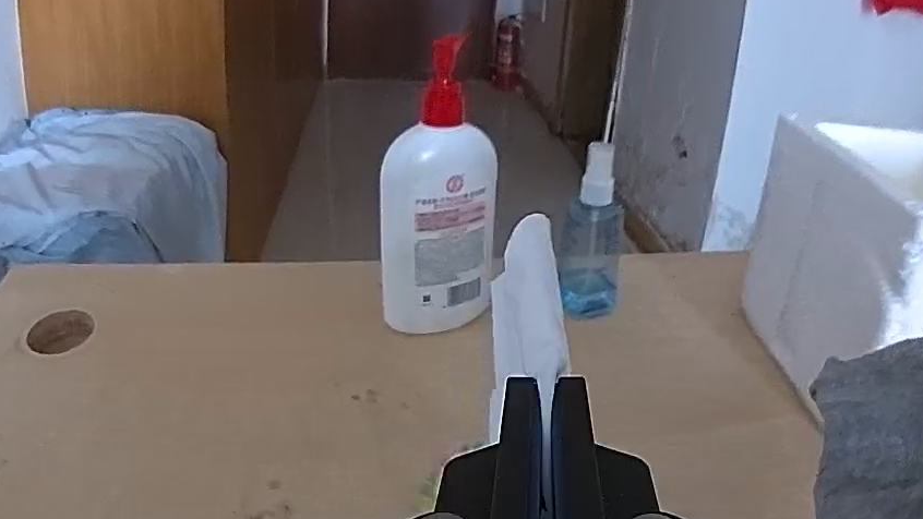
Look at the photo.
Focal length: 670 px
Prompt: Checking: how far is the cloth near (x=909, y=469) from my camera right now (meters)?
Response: Its depth is about 0.167 meters.

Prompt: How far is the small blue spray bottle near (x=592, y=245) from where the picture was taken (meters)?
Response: The small blue spray bottle near (x=592, y=245) sits about 0.478 meters away.

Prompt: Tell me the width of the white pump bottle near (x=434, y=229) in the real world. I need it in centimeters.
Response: About 7.7 centimeters, judging by the image.

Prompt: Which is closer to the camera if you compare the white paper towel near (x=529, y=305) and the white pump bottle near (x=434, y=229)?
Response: The white paper towel, by the look of it.

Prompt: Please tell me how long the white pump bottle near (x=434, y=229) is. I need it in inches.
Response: Roughly 7.7 inches at its longest.

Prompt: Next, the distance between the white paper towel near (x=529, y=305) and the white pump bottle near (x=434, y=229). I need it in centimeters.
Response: Around 28.9 centimeters, point to point.

